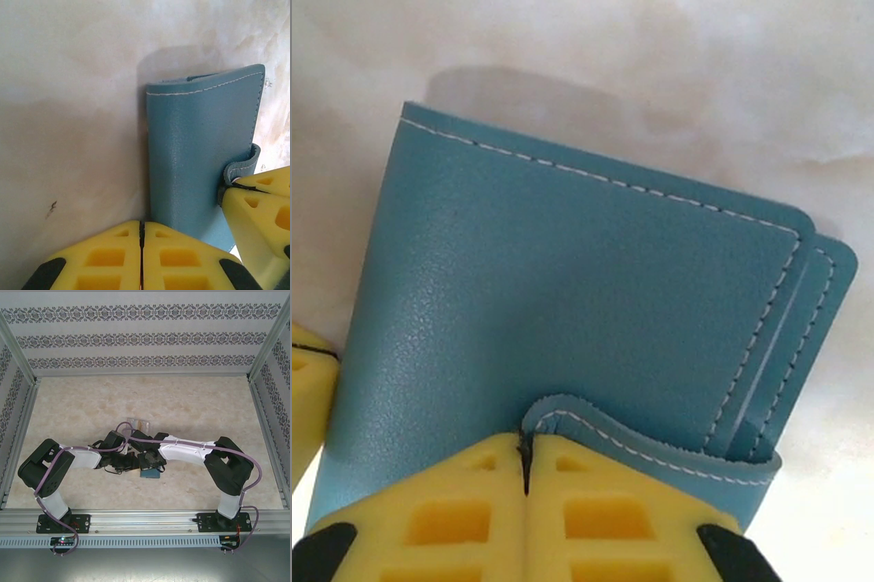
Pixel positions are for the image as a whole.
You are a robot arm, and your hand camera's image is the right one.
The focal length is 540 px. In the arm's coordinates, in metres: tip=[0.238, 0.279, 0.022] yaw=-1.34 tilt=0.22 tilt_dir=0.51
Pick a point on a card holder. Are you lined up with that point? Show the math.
Card holder: pixel (580, 294)
Where the gripper would land: (533, 410)
Gap right in the picture ≈ 0.009 m
Gap up in the picture ≈ 0.029 m
Picture right, in the arm's axes = (cos(yaw), sin(yaw)) = (cos(-1.34), sin(-1.34)) = (0.229, -0.973)
Picture up, in the arm's axes = (-sin(yaw), cos(yaw)) = (0.973, 0.229)
Move = gap right * picture right + gap up * picture up = 0.009 * (0.229, -0.973) + 0.029 * (0.973, 0.229) = (0.030, -0.002) m
Goal = tip + move = (0.238, 0.279) + (0.030, -0.002) = (0.268, 0.277) m
Length of the move = sqrt(0.030^2 + (-0.002)^2) = 0.030 m
Lined up (within 0.02 m)? 0.030 >= 0.02, so no
